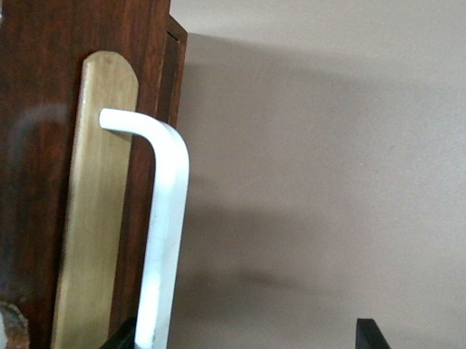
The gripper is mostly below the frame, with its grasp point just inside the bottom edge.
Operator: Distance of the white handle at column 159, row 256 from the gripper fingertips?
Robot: Roughly 0.066 meters
